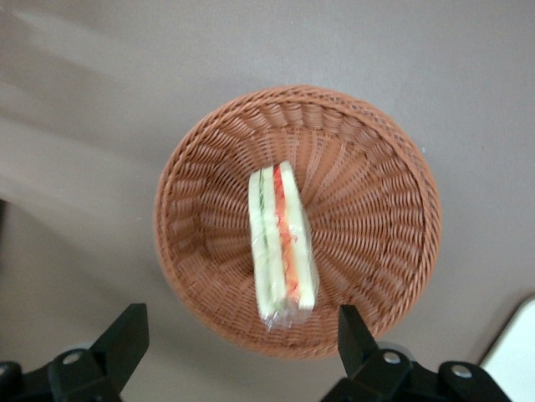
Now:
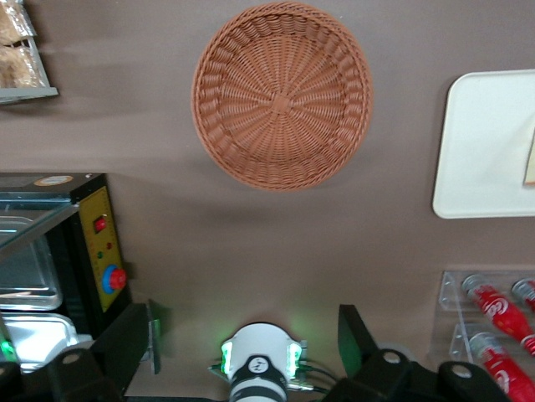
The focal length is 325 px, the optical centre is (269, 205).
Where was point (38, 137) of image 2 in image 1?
out of view
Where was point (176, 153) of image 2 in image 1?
[118, 221]
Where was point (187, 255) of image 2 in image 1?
hidden
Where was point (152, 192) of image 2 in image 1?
[62, 255]
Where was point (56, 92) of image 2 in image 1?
out of view
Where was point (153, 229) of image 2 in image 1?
[41, 303]
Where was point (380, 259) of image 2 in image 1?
out of view
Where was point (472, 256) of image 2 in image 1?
out of view
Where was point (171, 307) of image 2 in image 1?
out of view
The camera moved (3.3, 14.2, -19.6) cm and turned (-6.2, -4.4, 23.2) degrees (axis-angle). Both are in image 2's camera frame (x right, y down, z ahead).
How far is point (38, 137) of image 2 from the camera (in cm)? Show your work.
In image 1: out of view, so can't triangulate
Depth by eye ~ 61.8 cm
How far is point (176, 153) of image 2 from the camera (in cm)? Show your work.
In image 1: (118, 221)
Lens distortion: small
Corrected for the turn = (118, 221) rotated by (6.2, 4.4, -23.2) degrees = (159, 238)
Shift in y = 238 - 153 = 85 px
Pixels from centre = 238 - 205 = 33 px
Depth = (focal length * move down - pixels from centre * move ahead) / shift = (325 * 14.2 - 33 * (-19.6)) / 85 = (4615 - (-646.8)) / 85 = 5261.8 / 85 = 61.9 cm
